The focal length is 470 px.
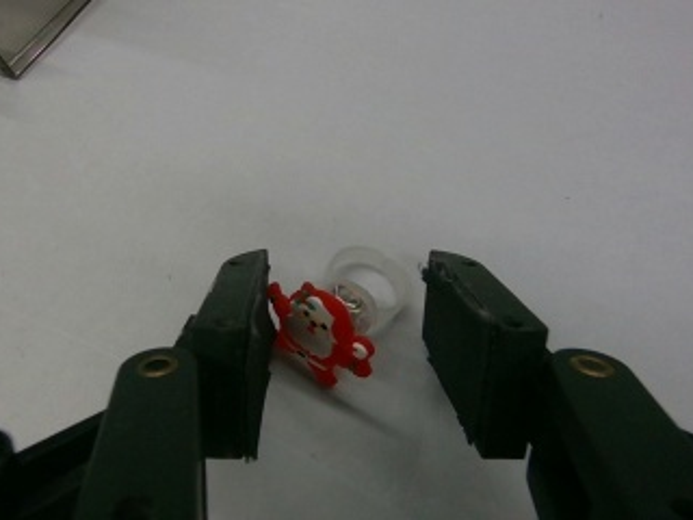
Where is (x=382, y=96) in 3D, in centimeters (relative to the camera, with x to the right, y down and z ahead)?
(1.1, -5.2, 15.1)

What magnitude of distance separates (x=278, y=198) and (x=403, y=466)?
7.5 cm

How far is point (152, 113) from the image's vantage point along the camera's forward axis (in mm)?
146

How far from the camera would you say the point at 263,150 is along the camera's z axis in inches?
5.46

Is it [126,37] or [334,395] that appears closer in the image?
[334,395]

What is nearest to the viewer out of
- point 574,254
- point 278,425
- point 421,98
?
point 278,425

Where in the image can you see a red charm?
(319, 334)

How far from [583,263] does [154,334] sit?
0.352 feet

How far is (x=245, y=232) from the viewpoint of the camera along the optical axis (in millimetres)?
125

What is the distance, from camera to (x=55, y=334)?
4.31 inches

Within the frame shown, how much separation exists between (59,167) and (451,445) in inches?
5.17

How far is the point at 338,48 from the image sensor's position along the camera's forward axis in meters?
0.162

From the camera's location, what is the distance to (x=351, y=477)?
97 millimetres

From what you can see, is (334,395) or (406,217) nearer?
(334,395)

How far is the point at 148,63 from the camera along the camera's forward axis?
158 millimetres

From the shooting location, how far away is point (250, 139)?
14.1 cm

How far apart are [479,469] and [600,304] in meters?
0.050

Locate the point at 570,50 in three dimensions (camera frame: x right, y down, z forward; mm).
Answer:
(74, -69, 162)
